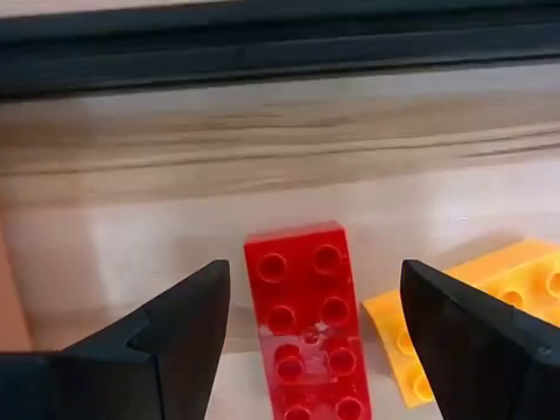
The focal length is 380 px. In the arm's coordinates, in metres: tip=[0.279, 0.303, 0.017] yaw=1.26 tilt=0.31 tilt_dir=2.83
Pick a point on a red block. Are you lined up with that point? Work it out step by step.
Red block: pixel (296, 258)
Where the gripper would land: (319, 278)
Gap right in the image ≈ -0.007 m
Gap up in the image ≈ 0.005 m
Image right, in the arm's axes = (cos(yaw), sin(yaw)) = (cos(1.26), sin(1.26)) = (0.306, 0.952)
Image up, in the arm's axes = (-sin(yaw), cos(yaw)) = (-0.952, 0.306)
Move = gap right × image right + gap up × image up = -0.007 × (0.306, 0.952) + 0.005 × (-0.952, 0.306) = (-0.007, -0.005) m
Target = tip + move = (0.279, 0.303) + (-0.007, -0.005) = (0.272, 0.298) m
Length of the move = √((-0.007)² + (-0.005)²) = 0.009 m
Lined up (within 0.02 m)? 0.009 < 0.02, so yes
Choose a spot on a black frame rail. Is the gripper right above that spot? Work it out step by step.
Black frame rail: pixel (237, 41)
Where the gripper would land: (319, 278)
Gap right in the image ≈ -0.026 m
Gap up in the image ≈ 0.074 m
Image right, in the arm's axes = (cos(yaw), sin(yaw)) = (cos(1.26), sin(1.26)) = (0.306, 0.952)
Image up, in the arm's axes = (-sin(yaw), cos(yaw)) = (-0.952, 0.306)
Move = gap right × image right + gap up × image up = -0.026 × (0.306, 0.952) + 0.074 × (-0.952, 0.306) = (-0.078, -0.002) m
Target = tip + move = (0.279, 0.303) + (-0.078, -0.002) = (0.201, 0.301) m
Length of the move = √((-0.078)² + (-0.002)²) = 0.078 m
Lined up (within 0.02 m)? 0.078 ≥ 0.02, so no
